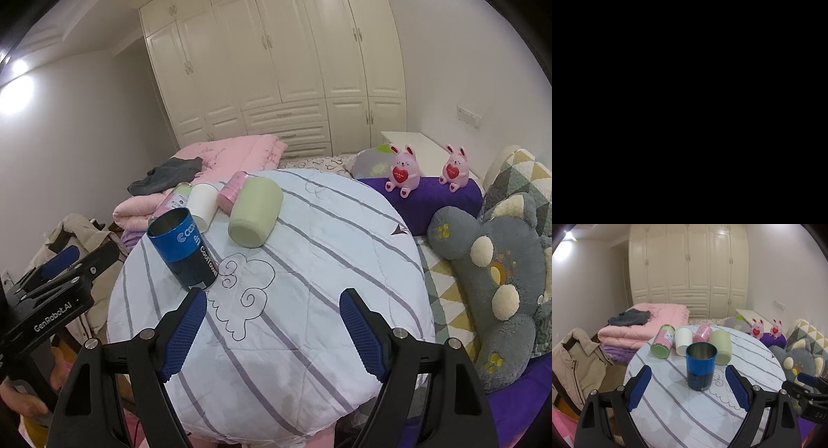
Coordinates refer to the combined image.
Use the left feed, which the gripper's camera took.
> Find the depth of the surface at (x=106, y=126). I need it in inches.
The estimated depth of the surface at (x=106, y=126) from the camera is 74.5 in.
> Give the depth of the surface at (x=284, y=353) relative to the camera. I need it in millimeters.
The camera sees the surface at (x=284, y=353) at a depth of 200 mm.
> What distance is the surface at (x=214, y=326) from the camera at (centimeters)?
Seen from the camera, the surface at (x=214, y=326) lies at a depth of 24.2 cm.
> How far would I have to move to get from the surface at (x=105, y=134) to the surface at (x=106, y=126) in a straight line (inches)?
In the real scene, the surface at (x=105, y=134) and the surface at (x=106, y=126) are separated by 4.7 in, point to point.
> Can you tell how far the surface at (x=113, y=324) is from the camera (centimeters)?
The depth of the surface at (x=113, y=324) is 26.2 cm.
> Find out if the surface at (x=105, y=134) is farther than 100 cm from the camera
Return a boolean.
true
